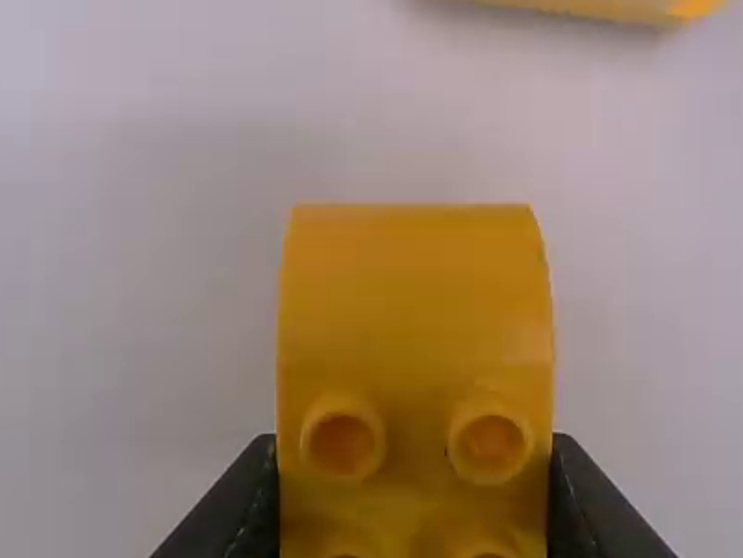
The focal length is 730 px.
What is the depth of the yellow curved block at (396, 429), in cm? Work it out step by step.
Actual size: about 3.2 cm
Opposite edges: (278, 429), (551, 429)
Apparent size = 551 - 278 = 273 px
Depth = focal length * actual size / apparent size = 730 * 3.2 / 273 = 8.6 cm
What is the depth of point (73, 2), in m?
0.131
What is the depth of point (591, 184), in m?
0.131
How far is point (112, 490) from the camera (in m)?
0.139
